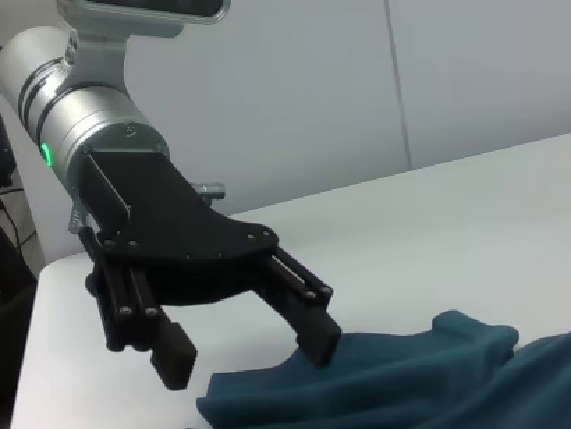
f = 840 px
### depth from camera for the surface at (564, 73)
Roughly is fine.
About 90 centimeters.

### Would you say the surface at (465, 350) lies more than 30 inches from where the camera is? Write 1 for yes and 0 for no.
0

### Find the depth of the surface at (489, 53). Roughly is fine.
Roughly 89 centimeters.

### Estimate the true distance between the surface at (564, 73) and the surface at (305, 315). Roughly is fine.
The distance is about 62 centimeters.

